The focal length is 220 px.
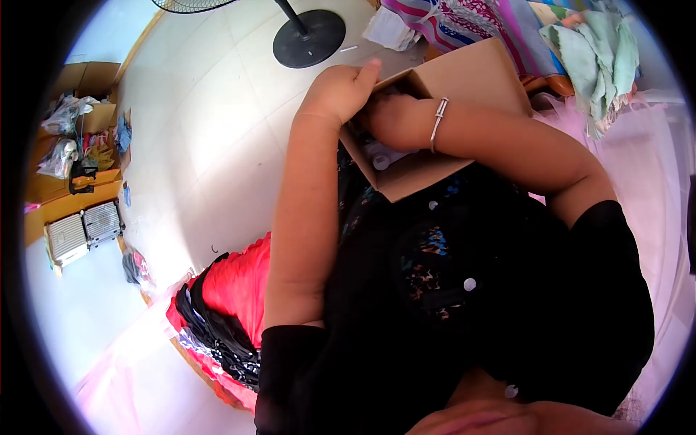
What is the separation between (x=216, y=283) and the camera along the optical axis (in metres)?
0.698

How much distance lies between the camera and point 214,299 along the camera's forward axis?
721mm

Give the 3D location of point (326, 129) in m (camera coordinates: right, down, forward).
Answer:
(-0.041, -0.100, 0.219)

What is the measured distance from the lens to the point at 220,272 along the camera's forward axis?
2.369 ft

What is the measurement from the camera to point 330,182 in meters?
0.231

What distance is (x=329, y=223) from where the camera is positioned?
231mm

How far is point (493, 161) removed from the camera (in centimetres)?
21.2

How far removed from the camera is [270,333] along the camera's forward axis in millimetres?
198

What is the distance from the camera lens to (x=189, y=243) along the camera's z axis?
1.238m

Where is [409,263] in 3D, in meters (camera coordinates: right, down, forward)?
(0.034, 0.030, 0.171)

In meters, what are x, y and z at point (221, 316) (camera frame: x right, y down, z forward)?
(-0.581, 0.368, 0.706)

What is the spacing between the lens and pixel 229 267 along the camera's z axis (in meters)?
0.710
